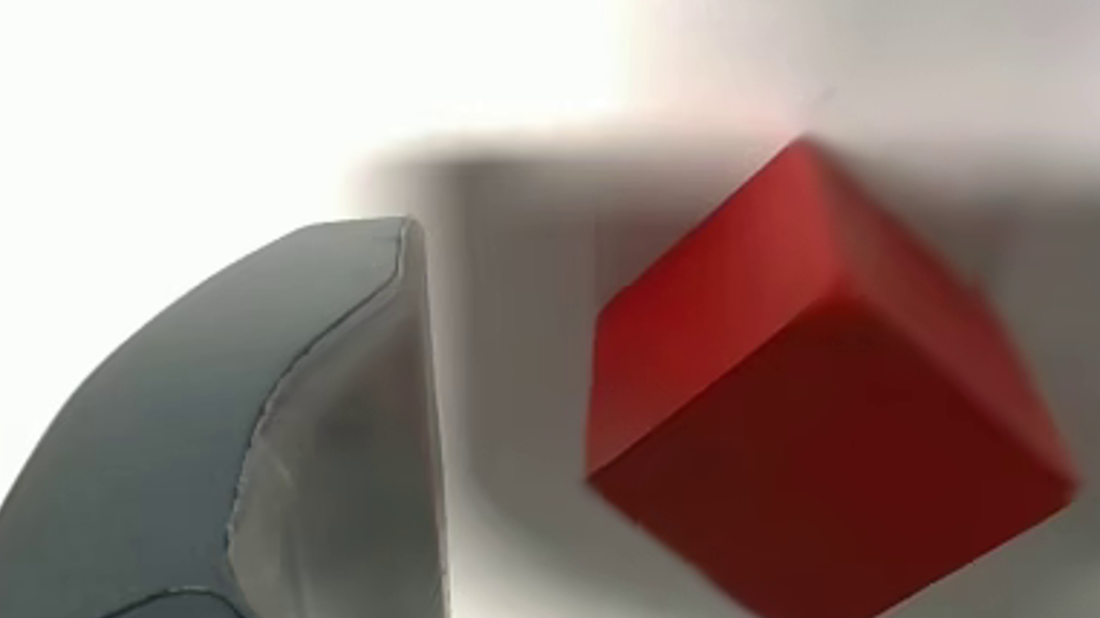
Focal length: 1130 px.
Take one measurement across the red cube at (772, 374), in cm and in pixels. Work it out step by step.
Real span ≈ 5.5 cm
Edges: (667, 253), (946, 576)
Span in pixels = √((946 − 667)² + (576 − 253)²) = 427 px
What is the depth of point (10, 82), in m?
0.167
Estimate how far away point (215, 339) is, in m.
0.098
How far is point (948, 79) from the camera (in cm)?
14.2
